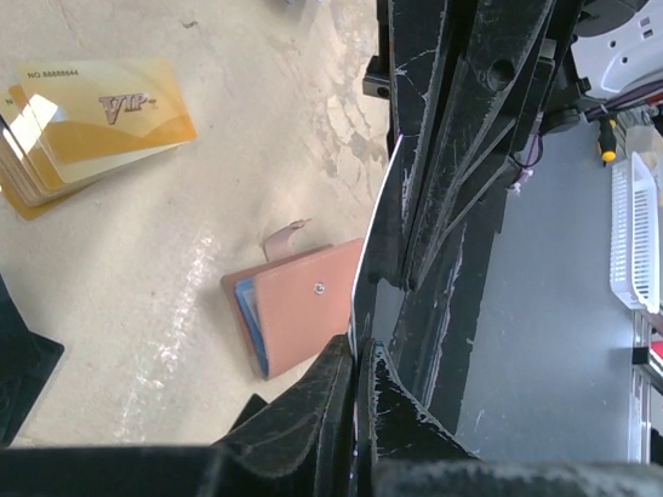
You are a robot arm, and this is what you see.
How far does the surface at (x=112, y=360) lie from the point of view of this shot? About 31.1 centimetres
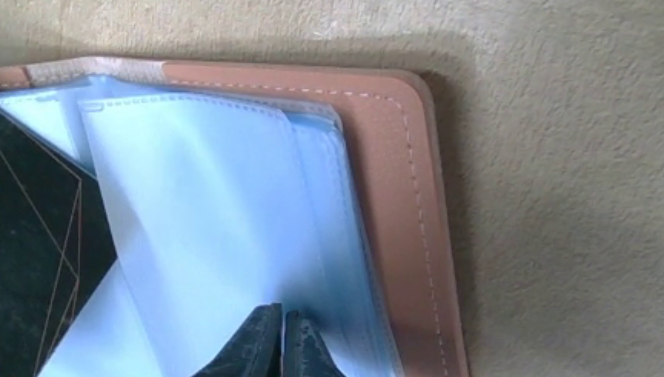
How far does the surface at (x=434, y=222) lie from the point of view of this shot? About 11.7 centimetres
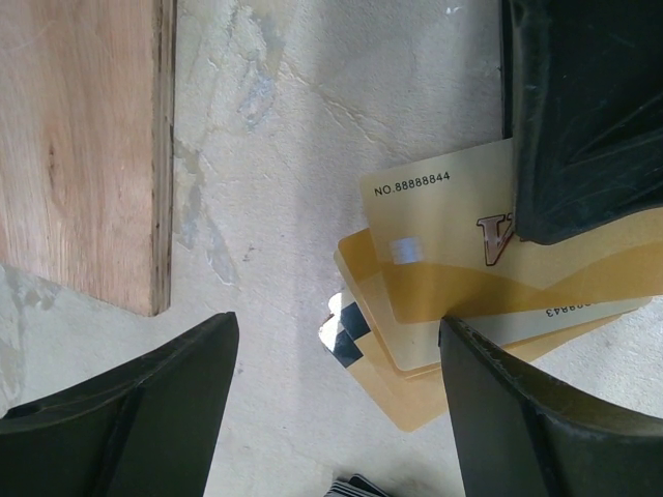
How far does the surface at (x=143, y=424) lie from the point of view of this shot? About 8.4 centimetres
